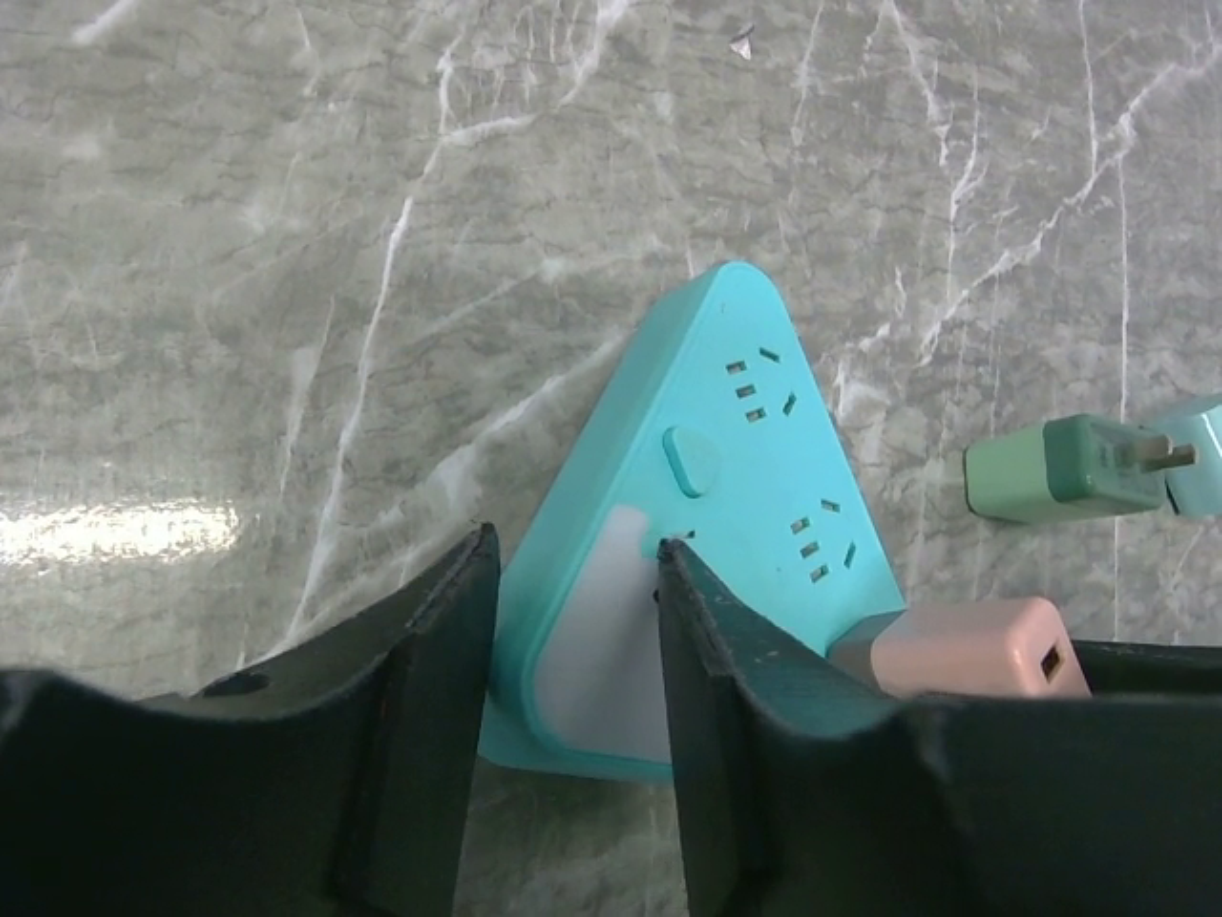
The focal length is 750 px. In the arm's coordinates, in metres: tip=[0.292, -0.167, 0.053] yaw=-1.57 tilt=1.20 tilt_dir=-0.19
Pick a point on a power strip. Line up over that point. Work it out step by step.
Power strip: pixel (736, 459)
Going straight down, the gripper lands at: (578, 552)
Offset right in the image ≈ 0.040 m
Offset up in the image ≈ 0.026 m
Image right, in the arm's axes = (cos(yaw), sin(yaw)) = (cos(-1.57), sin(-1.57)) = (0.001, -1.000)
Image up, in the arm's axes = (-sin(yaw), cos(yaw)) = (1.000, 0.001)
Move = offset right × image right + offset up × image up = 0.040 × (0.001, -1.000) + 0.026 × (1.000, 0.001) = (0.026, -0.040) m
New position = tip + move = (0.292, -0.167) + (0.026, -0.040) = (0.318, -0.207) m
Length of the move = √(0.026² + (-0.040)²) = 0.048 m
Lined up before moving (within 0.02 m)? 0.048 ≥ 0.02, so no
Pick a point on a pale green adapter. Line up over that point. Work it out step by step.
Pale green adapter: pixel (1060, 469)
Going straight down, the gripper lands at: (578, 552)
Offset right in the image ≈ 0.162 m
Offset up in the image ≈ 0.039 m
Image right, in the arm's axes = (cos(yaw), sin(yaw)) = (cos(-1.57), sin(-1.57)) = (0.001, -1.000)
Image up, in the arm's axes = (-sin(yaw), cos(yaw)) = (1.000, 0.001)
Move = offset right × image right + offset up × image up = 0.162 × (0.001, -1.000) + 0.039 × (1.000, 0.001) = (0.039, -0.162) m
New position = tip + move = (0.292, -0.167) + (0.039, -0.162) = (0.331, -0.329) m
Length of the move = √(0.039² + (-0.162)²) = 0.167 m
Lined up before moving (within 0.02 m)? 0.167 ≥ 0.02, so no
